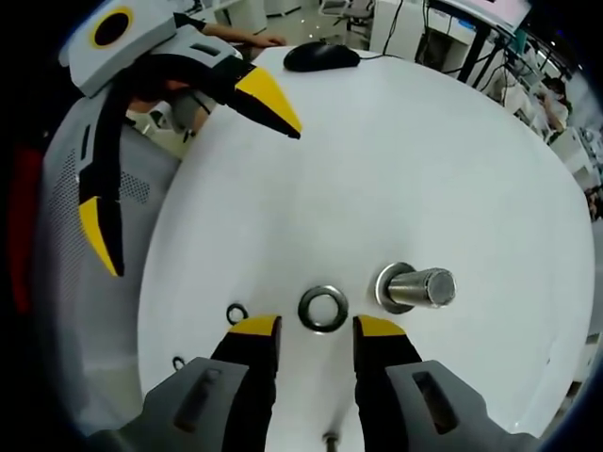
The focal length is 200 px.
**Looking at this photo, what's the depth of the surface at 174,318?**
13.6 cm

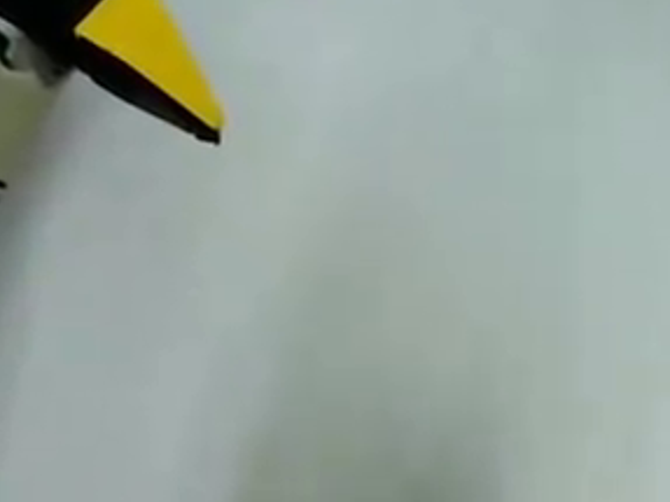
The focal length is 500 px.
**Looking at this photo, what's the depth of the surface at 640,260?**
15.0 cm

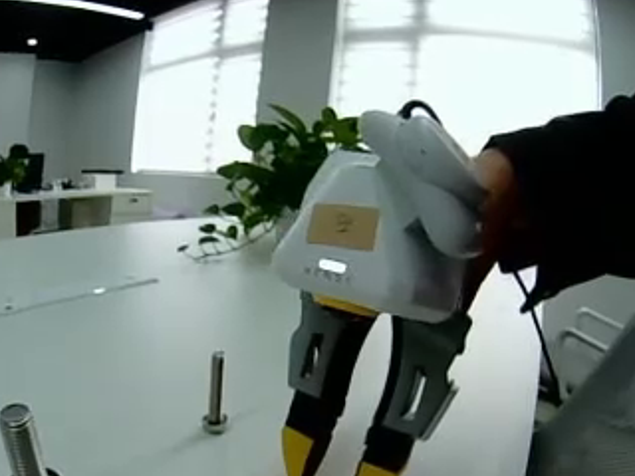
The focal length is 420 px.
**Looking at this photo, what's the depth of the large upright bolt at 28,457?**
15.0 cm

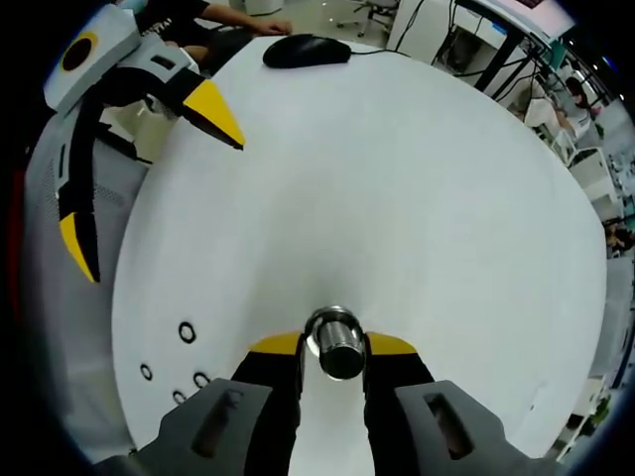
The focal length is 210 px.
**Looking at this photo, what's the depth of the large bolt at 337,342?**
8.2 cm

